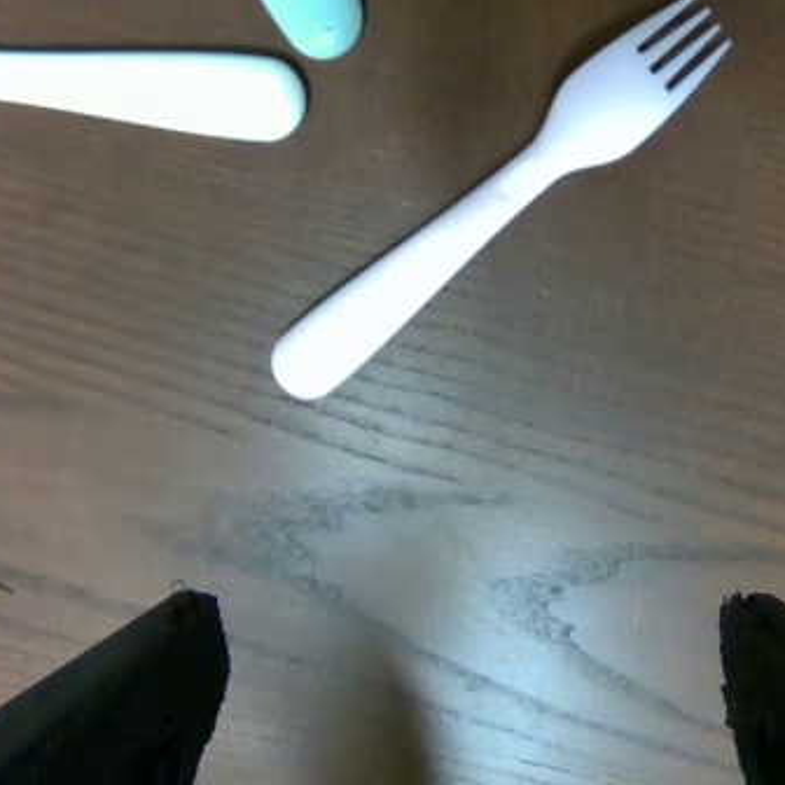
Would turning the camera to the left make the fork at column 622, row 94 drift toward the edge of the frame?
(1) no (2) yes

2

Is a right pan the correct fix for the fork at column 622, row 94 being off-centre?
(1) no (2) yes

2

